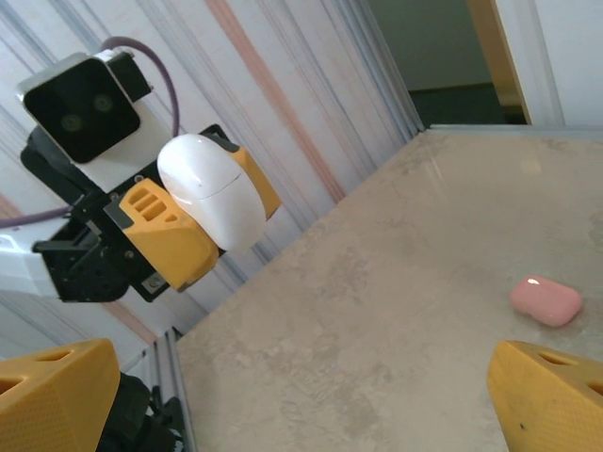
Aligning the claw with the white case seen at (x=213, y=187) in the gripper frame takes 3 centimeters left and 3 centimeters up.
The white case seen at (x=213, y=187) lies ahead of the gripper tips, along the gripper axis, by 5 centimeters.
